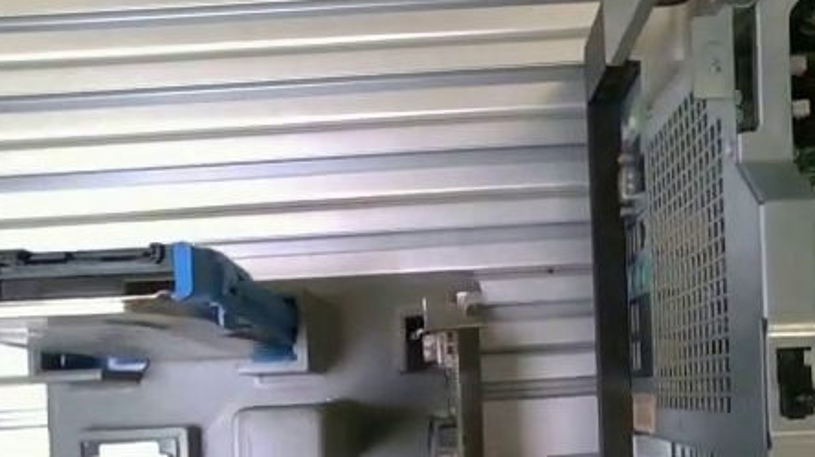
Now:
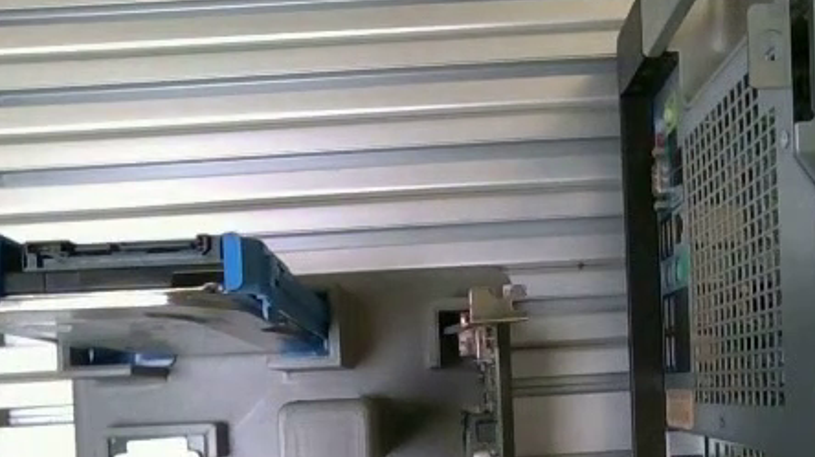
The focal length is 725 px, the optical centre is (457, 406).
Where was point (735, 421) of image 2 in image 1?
[691, 425]
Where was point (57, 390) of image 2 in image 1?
[31, 394]
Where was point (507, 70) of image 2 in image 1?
[477, 78]
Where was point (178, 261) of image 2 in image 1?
[131, 270]
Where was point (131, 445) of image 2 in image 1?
[103, 448]
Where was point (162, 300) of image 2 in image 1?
[118, 307]
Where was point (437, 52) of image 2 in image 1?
[408, 59]
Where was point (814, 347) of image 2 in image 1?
[754, 354]
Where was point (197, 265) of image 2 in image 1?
[149, 273]
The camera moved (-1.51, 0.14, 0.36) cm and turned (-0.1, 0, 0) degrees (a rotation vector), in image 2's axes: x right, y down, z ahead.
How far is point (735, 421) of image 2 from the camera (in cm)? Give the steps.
Same point in image 1: (691, 425)
Lens distortion: small
Corrected for the turn = (691, 425) rotated by (0.1, 0, 0) degrees = (691, 424)
Disparity in x = 691 - 735 = -44 px
Pixels from centre = 691 - 457 = 234 px
Depth = (focal length * move right - pixels from centre * move ahead) / disparity = (725 * (-1.51) - 234 * 0.36) / (-44) = (-1094.75 - 84.24) / (-44) = -1178.99 / (-44) = 26.8 cm
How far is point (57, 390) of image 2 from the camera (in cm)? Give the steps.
Same point in image 1: (31, 394)
Lens distortion: small
Corrected for the turn = (31, 394) rotated by (0.1, 0, 0) degrees = (31, 393)
Disparity in x = 31 - 57 = -26 px
Pixels from centre = 31 - 457 = -426 px
Depth = (focal length * move right - pixels from centre * move ahead) / disparity = (725 * (-1.51) - (-426) * 0.36) / (-26) = (-1094.75 - (-153.36)) / (-26) = -941.39 / (-26) = 36.2 cm
